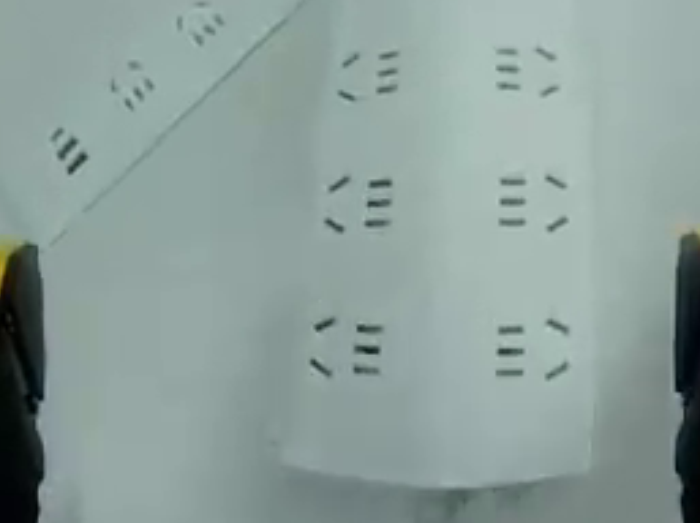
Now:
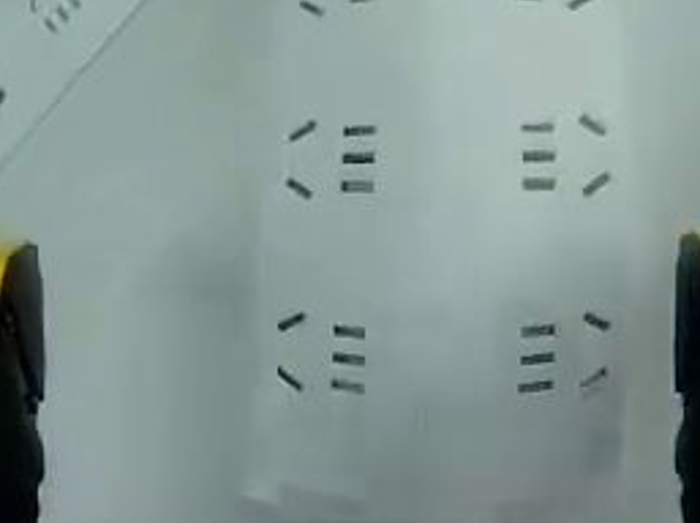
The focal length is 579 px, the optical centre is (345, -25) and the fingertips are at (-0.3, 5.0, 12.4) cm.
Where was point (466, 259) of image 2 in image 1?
[456, 276]
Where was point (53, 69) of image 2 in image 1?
[132, 138]
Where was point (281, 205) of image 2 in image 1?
[320, 238]
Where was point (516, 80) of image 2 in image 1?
[497, 148]
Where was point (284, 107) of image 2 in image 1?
[325, 167]
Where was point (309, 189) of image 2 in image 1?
[341, 225]
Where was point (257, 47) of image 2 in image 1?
[305, 126]
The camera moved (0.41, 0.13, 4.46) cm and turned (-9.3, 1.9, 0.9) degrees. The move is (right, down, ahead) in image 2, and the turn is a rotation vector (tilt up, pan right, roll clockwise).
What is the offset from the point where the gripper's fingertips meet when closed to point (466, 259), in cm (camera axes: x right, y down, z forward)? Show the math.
In image 1: (456, 276)
Lens distortion: too large to triangulate
Depth ≈ 11.5 cm
Right of the camera ≈ 2.7 cm
Down from the camera ≈ 6.3 cm
From the fingertips = (right, down, depth) − fingertips = (2.7, 6.3, 11.5) − (-0.3, 5.0, 12.4) = (3.0, 1.3, -0.9) cm
Between the fingers? maybe
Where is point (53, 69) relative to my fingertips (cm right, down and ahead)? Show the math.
In image 1: (132, 138)
Lens distortion: too large to triangulate
Depth ≈ 16.3 cm
Right of the camera ≈ -9.1 cm
Down from the camera ≈ 2.9 cm
From the fingertips = (right, down, depth) − fingertips = (-9.1, 2.9, 16.3) − (-0.3, 5.0, 12.4) = (-8.8, -2.1, 3.9) cm
Between the fingers? no
